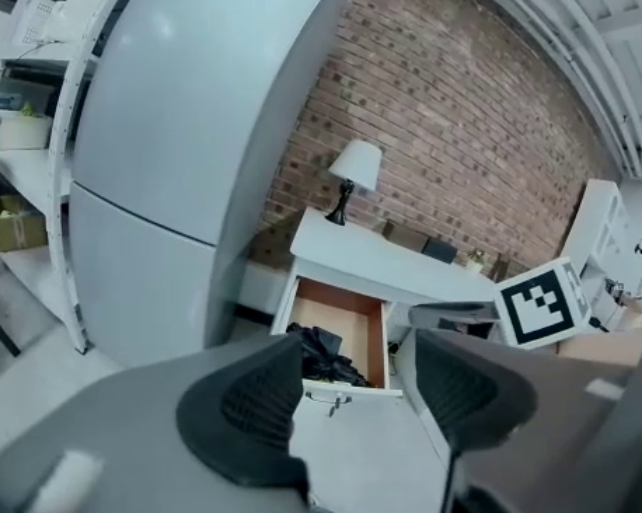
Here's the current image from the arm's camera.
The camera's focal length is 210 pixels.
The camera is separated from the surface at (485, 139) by 0.893 metres.
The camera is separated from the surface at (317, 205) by 1.057 metres.
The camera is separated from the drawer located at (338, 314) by 0.724 metres.
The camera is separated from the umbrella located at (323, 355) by 0.570 metres.
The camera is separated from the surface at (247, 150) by 0.422 metres.
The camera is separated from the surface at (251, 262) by 1.164 metres.
